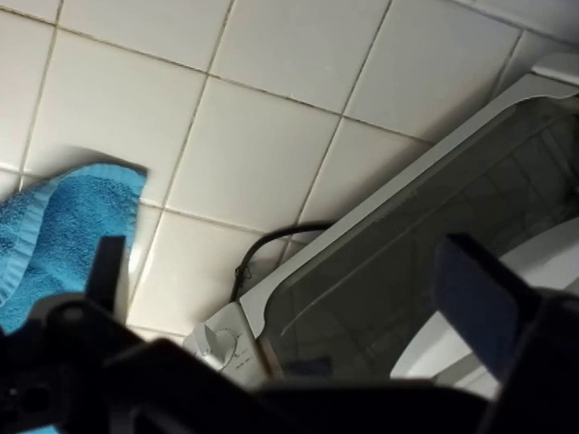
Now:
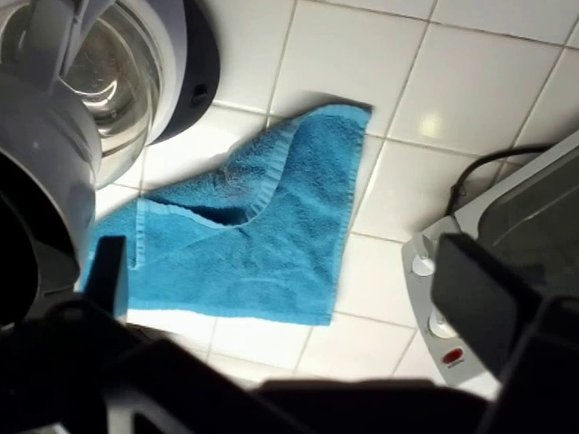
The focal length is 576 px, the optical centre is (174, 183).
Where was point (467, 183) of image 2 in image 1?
[252, 264]
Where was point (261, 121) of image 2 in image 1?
[12, 181]
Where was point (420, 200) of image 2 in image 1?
[203, 284]
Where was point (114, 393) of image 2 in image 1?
on the gripper
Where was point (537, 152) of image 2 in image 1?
[320, 230]
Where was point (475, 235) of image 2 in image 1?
[260, 325]
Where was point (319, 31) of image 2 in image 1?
[84, 73]
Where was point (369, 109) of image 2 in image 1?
[144, 172]
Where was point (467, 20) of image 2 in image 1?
[248, 76]
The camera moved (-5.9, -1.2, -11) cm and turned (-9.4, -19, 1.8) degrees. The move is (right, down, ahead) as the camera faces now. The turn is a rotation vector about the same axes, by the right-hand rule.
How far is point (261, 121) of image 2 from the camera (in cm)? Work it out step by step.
In image 1: (12, 181)
Lens distortion: small
Without the rotation = (12, 181) rotated by (9.4, 19, -1.8) degrees = (205, 89)
Disparity in x = 205 - 261 = -56 px
Pixels from centre = 205 - 174 = 31 px
Depth = (focal length * move right - pixels from centre * move ahead) / disparity = (576 * (-5.9) - 31 * (-11)) / (-56) = (-3398.4 - (-341)) / (-56) = -3057.4 / (-56) = 54.6 cm
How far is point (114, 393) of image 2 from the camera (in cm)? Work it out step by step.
In image 1: it moves with the camera, so can't triangulate
Estimated depth: about 9.4 cm
